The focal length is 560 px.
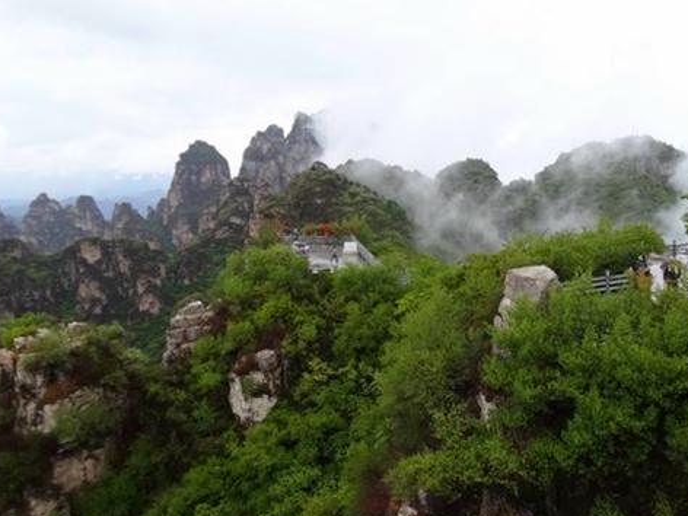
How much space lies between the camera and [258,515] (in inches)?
860

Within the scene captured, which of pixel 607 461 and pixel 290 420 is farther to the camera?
pixel 290 420

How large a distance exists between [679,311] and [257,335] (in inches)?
737

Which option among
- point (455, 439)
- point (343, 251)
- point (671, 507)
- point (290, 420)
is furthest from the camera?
point (343, 251)

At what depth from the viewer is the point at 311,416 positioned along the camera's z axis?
23.8 m

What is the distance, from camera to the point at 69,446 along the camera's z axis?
82.3 feet

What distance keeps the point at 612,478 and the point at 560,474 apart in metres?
1.23

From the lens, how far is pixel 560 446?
1229cm

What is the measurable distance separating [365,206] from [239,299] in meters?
48.6

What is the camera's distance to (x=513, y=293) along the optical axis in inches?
641

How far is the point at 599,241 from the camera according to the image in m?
22.2

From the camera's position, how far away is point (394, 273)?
2772cm

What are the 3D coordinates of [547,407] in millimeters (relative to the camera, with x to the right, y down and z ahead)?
(5106, 3757, 13470)

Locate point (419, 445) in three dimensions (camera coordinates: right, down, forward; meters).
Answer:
(2.28, 5.62, 16.50)

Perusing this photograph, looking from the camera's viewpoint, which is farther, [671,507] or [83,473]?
[83,473]

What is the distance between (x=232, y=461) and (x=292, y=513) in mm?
4068

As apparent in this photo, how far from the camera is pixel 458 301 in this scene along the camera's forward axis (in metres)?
18.2

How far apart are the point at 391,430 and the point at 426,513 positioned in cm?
437

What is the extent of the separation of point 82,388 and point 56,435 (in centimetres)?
208

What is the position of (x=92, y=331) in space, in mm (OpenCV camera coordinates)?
(-11861, 3546, 28056)

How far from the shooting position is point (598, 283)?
20.0 m

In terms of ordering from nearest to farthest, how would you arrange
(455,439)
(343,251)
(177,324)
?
(455,439), (177,324), (343,251)
